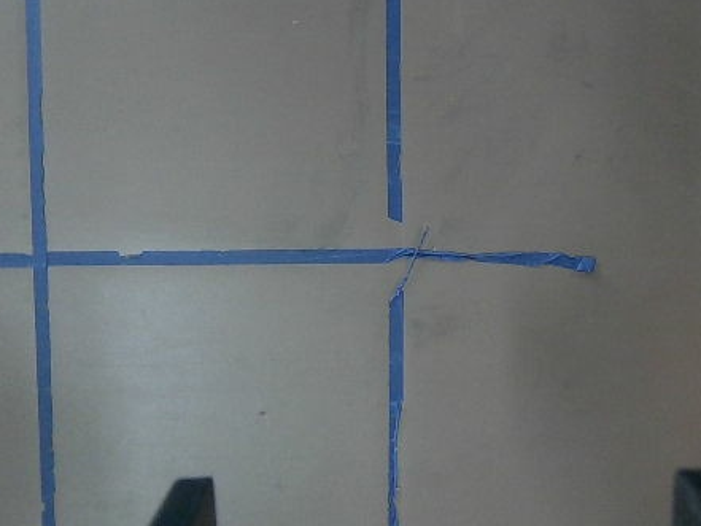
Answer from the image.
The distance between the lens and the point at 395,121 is 49.4 cm.
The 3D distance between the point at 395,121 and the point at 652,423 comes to 27.4 cm.
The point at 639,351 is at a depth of 50.4 cm.
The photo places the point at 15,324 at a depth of 52.6 cm.
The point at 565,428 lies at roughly 51.3 cm from the camera.
